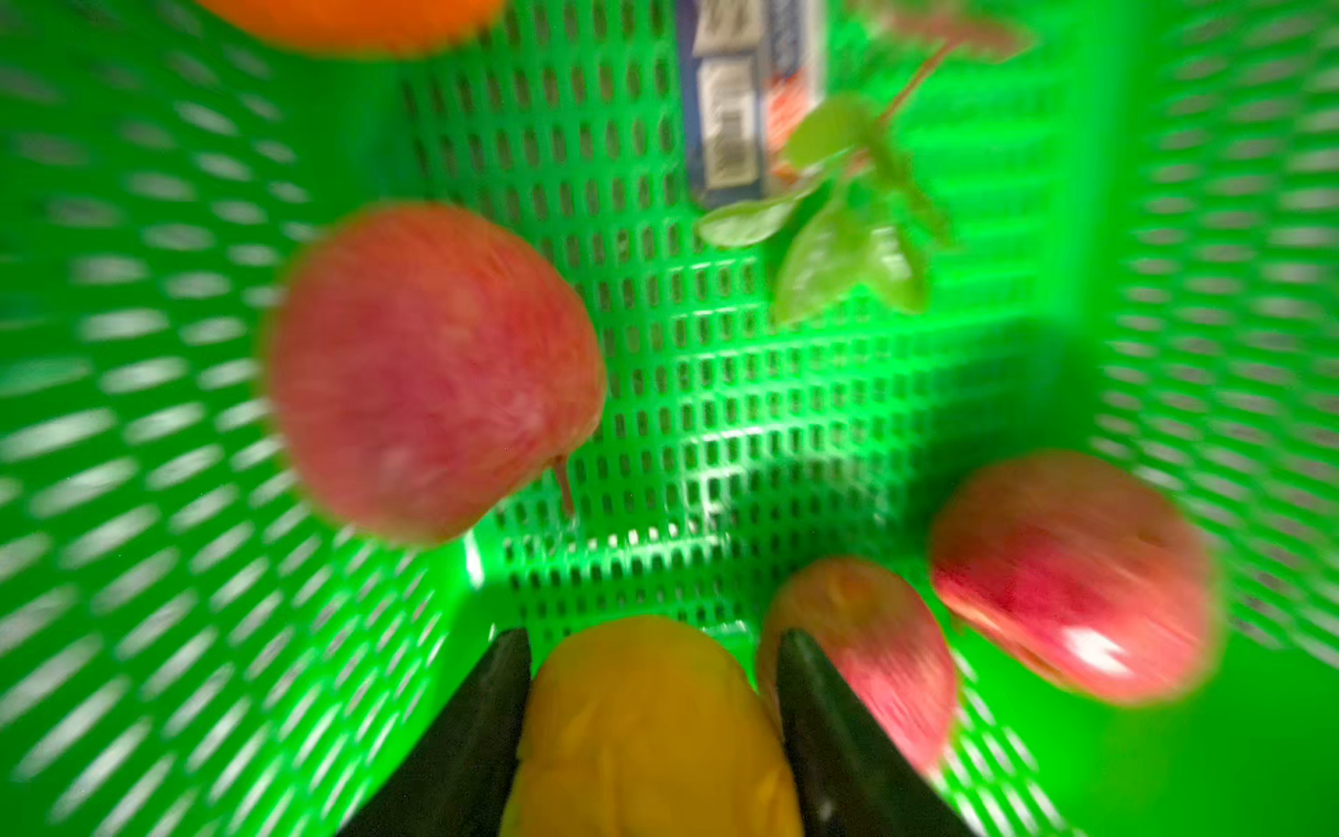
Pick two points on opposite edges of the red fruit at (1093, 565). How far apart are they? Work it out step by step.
Actual size ≈ 5.2 cm
Opposite edges: (1024, 662), (1150, 487)
Size in pixels = √((1150 - 1024)² + (662 - 487)²) = 216 px
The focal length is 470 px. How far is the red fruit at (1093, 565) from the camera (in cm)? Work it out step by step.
Distance = focal length × actual size / size in pixels = 470 × 5.2 / 216 = 11.3 cm
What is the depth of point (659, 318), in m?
0.131
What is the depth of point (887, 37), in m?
0.115
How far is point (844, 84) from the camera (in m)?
0.116
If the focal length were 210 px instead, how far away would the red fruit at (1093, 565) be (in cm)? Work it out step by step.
Distance = focal length × actual size / size in pixels = 210 × 5.2 / 216 = 5.1 cm
